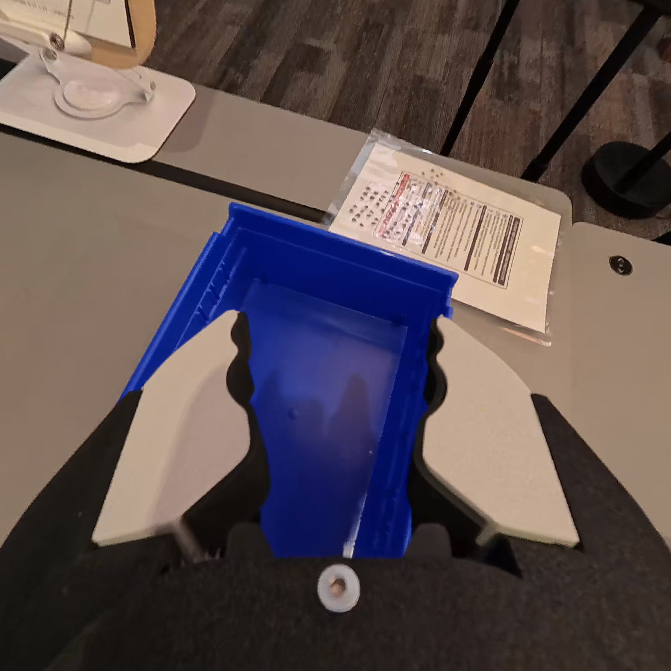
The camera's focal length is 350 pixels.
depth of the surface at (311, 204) Approx. 17.8 inches.
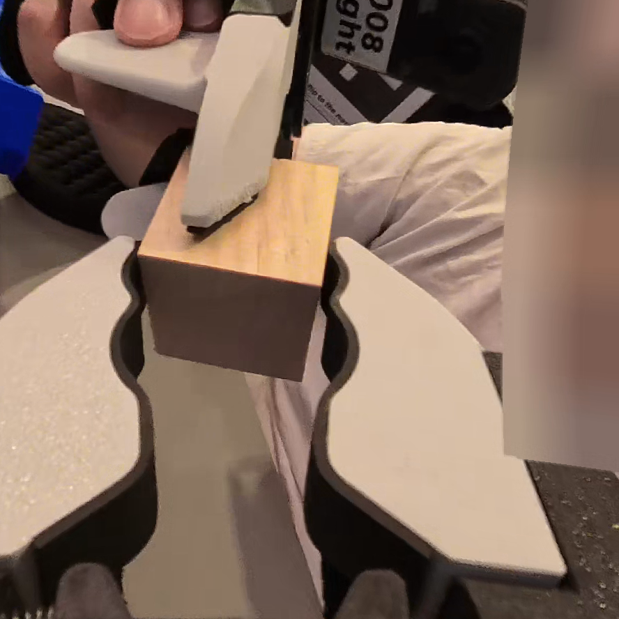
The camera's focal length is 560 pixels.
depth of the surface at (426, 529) Approx. 2.7 inches.
